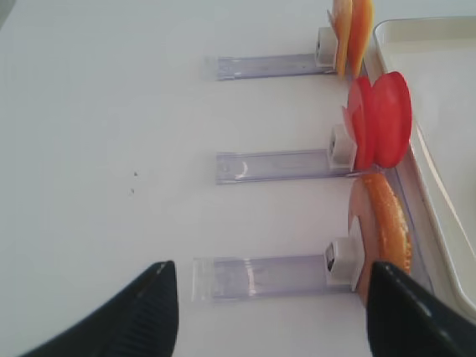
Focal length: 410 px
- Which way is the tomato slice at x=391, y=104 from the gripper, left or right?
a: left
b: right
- b: right
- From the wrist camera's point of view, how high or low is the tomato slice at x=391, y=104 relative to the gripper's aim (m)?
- 0.008 m up
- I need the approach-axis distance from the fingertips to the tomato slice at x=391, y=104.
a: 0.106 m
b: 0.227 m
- b: 0.227 m
